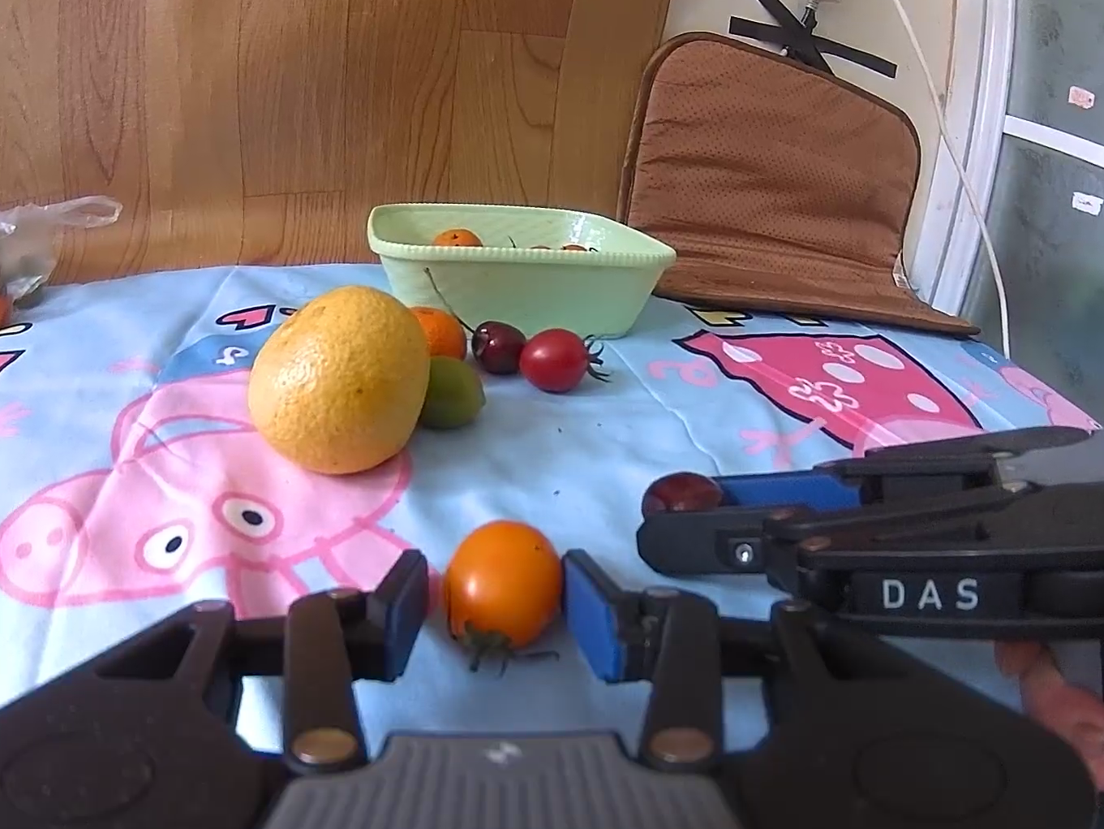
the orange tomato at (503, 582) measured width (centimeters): 2.9
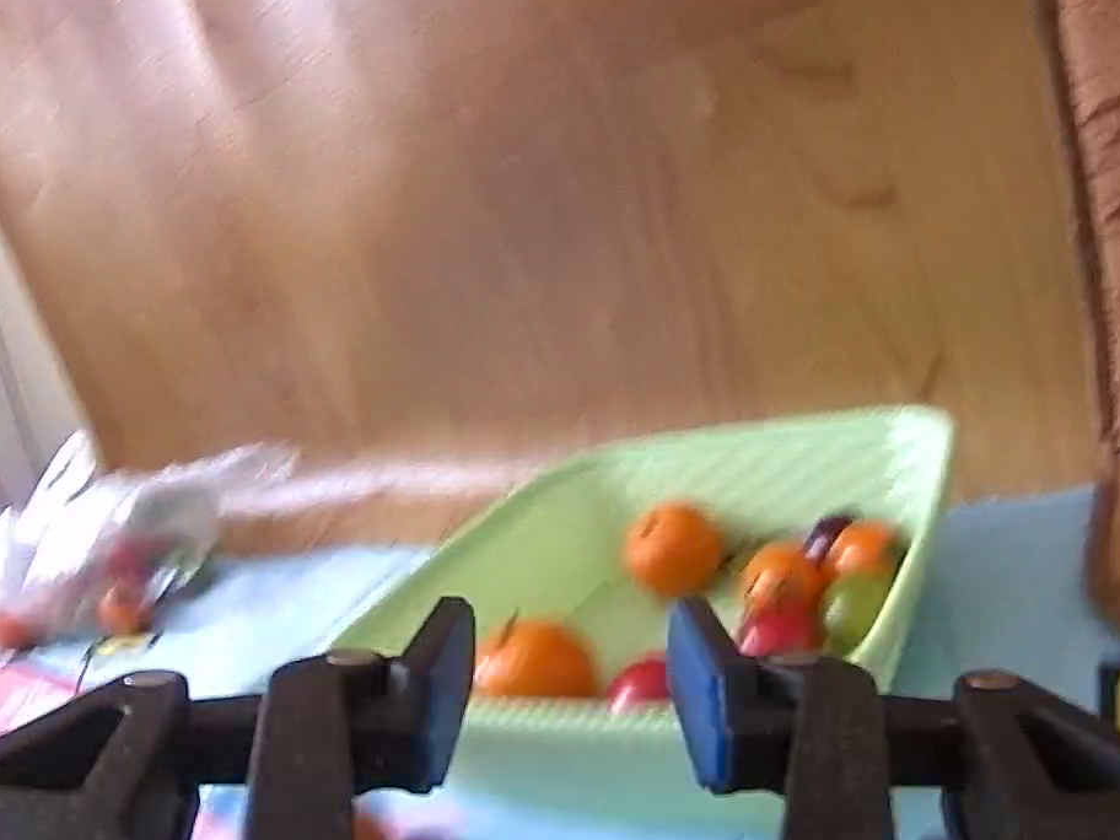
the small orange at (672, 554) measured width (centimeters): 3.6
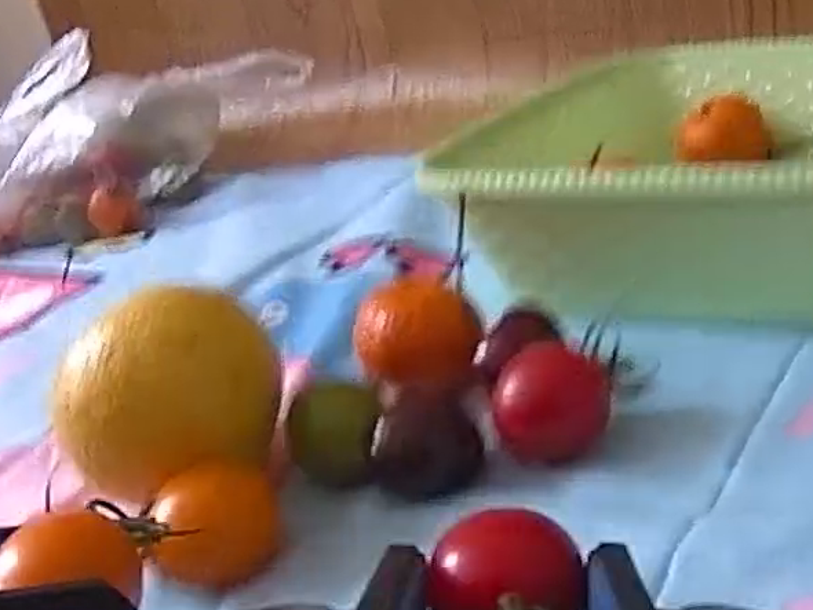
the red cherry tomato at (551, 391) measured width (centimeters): 3.0
